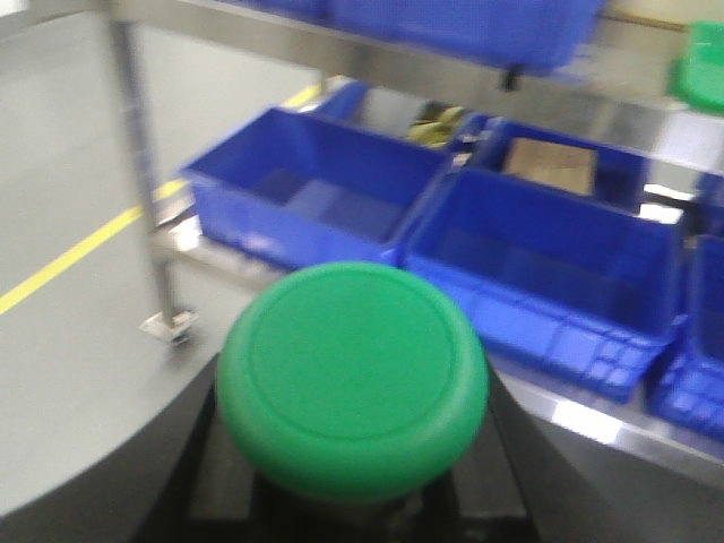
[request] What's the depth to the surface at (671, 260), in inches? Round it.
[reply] 37 in
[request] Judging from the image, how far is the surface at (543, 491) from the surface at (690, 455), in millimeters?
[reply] 929 mm
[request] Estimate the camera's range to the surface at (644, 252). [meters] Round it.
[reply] 1.06 m
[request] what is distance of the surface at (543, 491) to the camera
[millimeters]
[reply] 76 mm
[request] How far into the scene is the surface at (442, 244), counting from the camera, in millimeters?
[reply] 1181 mm
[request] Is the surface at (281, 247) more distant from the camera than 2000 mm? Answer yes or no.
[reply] no
